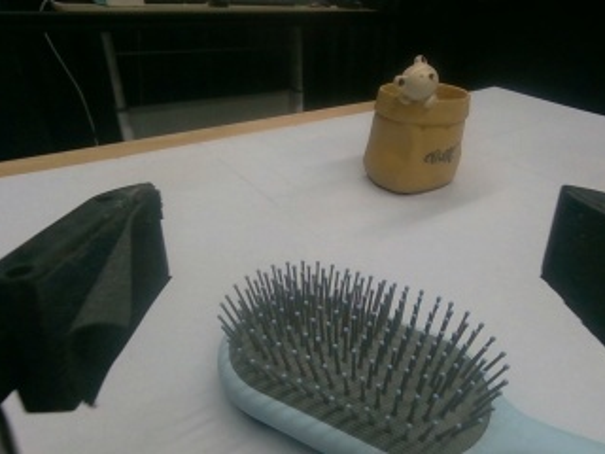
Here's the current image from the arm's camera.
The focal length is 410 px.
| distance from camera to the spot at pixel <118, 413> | 6.7 inches |
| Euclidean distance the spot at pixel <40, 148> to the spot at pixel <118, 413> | 60.2 inches |
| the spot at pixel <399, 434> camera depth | 5.2 inches |
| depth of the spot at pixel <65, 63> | 57.3 inches |
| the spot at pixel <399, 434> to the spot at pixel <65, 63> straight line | 66.3 inches |
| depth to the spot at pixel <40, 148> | 56.4 inches |
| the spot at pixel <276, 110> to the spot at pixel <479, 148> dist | 62.8 inches |
